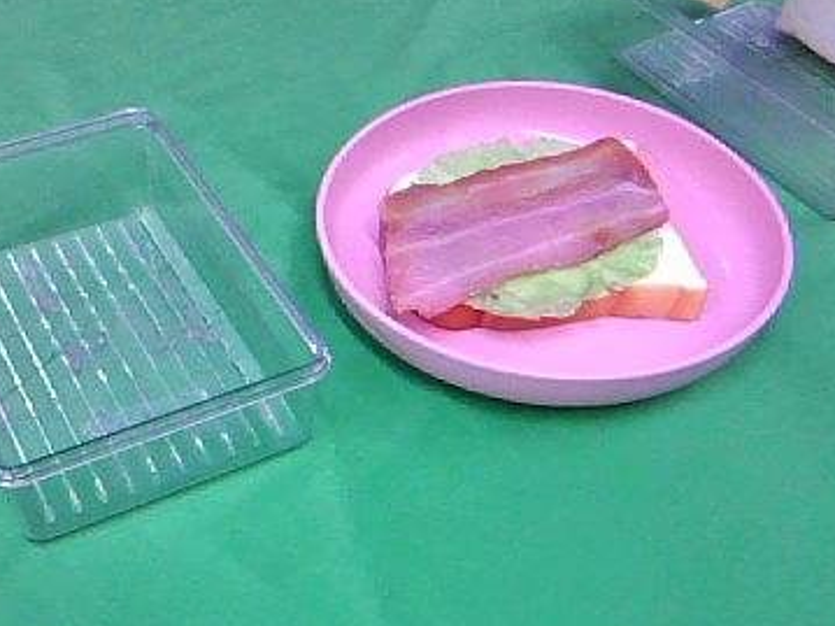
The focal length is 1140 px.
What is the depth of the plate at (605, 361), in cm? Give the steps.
Actual span: about 20.8 cm
Opposite edges: (319, 242), (791, 242)
Apparent span = 791 - 319 = 472 px
Distance from the camera = focal length * actual span / apparent span = 1140 * 20.8 / 472 = 50.2 cm
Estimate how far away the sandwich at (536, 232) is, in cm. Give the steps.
Actual span: about 13.5 cm
Opposite edges: (381, 242), (674, 225)
Apparent span = sqrt((674 - 381)^2 + (242 - 225)^2) = 293 px
Distance from the camera = focal length * actual span / apparent span = 1140 * 13.5 / 293 = 52.5 cm
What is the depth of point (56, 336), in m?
0.509
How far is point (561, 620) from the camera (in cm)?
41.9
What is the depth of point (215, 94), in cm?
63.6
